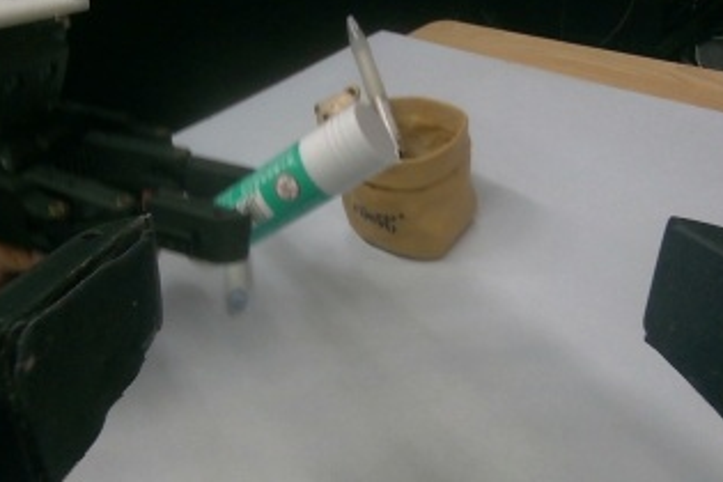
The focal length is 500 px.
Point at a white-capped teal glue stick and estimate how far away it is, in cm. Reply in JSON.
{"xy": [338, 154], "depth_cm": 16.9}
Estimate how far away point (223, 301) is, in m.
0.320
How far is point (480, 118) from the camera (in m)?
0.423
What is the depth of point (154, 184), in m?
0.229
